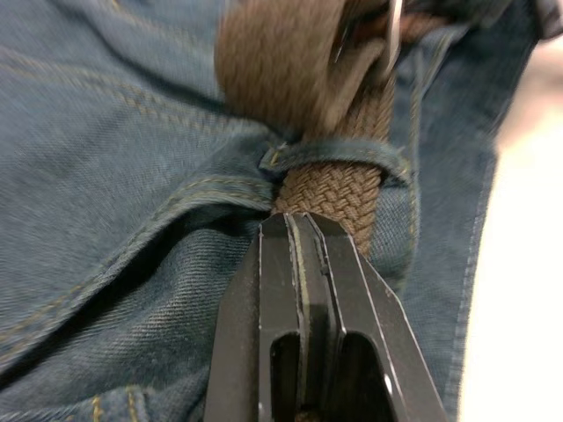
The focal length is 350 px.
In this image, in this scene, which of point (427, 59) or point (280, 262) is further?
point (427, 59)

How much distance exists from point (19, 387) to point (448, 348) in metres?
0.118

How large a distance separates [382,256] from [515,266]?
6.8cm

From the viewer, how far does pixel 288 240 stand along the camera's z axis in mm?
73

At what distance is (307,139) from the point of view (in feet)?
0.367

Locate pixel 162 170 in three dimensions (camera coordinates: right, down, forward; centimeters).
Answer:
(-4.1, -1.4, 12.3)

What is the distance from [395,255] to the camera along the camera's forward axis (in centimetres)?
10.9

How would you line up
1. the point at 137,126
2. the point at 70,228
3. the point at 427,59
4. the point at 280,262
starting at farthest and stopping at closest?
1. the point at 427,59
2. the point at 137,126
3. the point at 70,228
4. the point at 280,262

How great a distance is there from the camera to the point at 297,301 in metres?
0.061

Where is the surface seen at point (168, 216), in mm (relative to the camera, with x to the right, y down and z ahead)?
(-32, 2, 101)

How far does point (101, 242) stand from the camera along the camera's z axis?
10.4 centimetres

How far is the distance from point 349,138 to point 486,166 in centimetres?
8.2

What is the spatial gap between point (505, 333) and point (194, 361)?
108mm

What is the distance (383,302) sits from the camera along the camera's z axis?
6.2 centimetres

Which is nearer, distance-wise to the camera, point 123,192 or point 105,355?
point 105,355

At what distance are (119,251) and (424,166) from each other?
0.120m

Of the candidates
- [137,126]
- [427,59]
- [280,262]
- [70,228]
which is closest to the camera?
[280,262]

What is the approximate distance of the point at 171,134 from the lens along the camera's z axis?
0.133 metres

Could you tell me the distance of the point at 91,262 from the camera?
100 millimetres

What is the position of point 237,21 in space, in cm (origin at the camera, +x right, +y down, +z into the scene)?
(-1.0, -4.5, 8.3)

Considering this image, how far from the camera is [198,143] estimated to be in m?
0.132

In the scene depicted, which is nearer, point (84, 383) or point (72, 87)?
point (84, 383)

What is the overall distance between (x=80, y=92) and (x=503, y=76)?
7.93 inches
